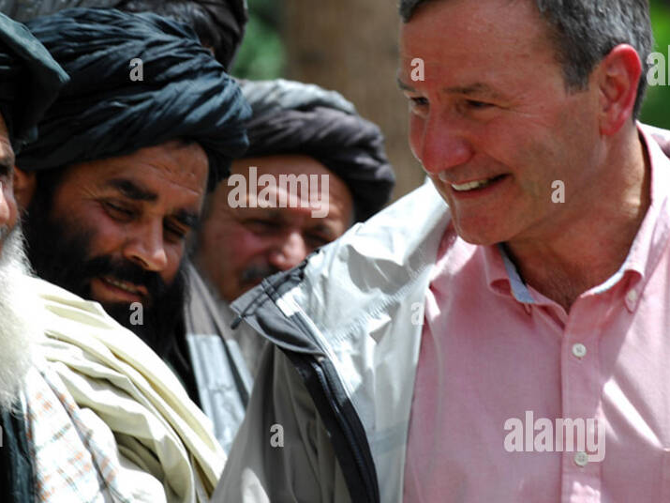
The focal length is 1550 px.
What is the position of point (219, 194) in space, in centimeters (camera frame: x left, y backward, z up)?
(37, -497, 18)

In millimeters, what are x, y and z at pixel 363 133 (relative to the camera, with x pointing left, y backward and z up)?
(-94, -5203, 396)

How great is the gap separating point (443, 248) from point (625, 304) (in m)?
0.37

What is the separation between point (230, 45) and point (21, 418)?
5.77 feet

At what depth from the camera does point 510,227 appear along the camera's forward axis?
9.10ft

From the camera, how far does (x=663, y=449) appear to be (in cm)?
263

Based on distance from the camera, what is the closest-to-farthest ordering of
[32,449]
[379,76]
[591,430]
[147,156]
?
1. [591,430]
2. [32,449]
3. [147,156]
4. [379,76]

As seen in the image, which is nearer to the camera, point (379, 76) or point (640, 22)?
point (640, 22)

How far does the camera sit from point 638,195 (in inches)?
114

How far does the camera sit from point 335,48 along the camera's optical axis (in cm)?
817

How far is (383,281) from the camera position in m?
2.82

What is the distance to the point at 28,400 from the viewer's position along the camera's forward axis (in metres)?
3.28

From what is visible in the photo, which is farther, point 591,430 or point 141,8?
point 141,8

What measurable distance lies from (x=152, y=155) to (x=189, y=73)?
0.25 m

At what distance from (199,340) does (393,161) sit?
4007mm

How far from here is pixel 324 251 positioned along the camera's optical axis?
2.87m

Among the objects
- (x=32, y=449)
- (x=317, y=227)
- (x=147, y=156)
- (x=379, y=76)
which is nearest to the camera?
(x=32, y=449)

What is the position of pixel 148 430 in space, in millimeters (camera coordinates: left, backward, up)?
(411, -3395, -393)

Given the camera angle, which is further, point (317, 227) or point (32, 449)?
point (317, 227)

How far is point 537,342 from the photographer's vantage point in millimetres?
2792

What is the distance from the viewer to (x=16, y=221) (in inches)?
137

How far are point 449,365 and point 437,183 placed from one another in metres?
0.33

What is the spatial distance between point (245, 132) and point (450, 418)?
163 centimetres
